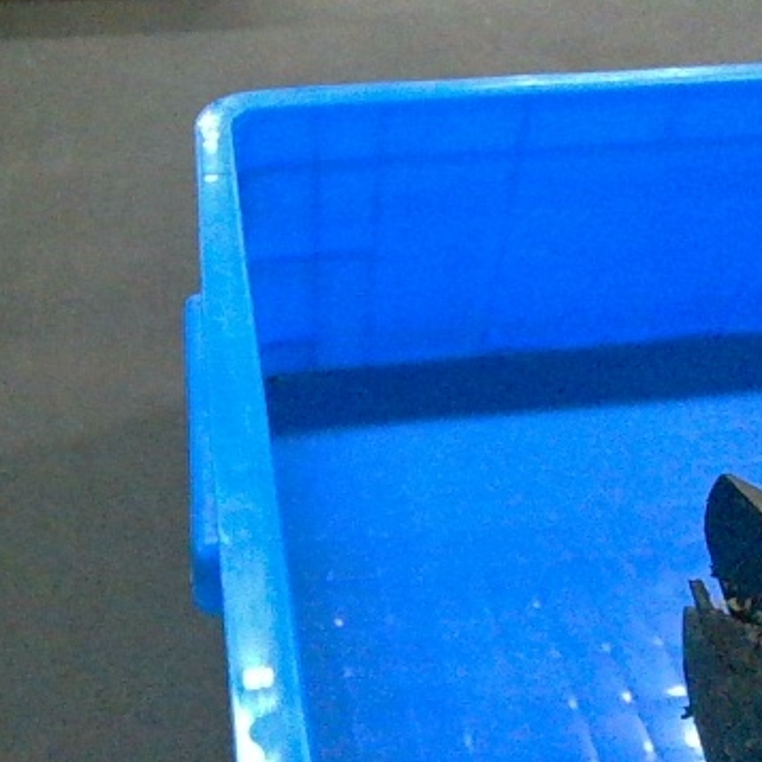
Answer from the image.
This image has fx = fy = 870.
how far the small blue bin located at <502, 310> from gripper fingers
about 0.372 m

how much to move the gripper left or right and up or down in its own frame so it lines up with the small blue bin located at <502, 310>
0.112 m to the right, 0.156 m down

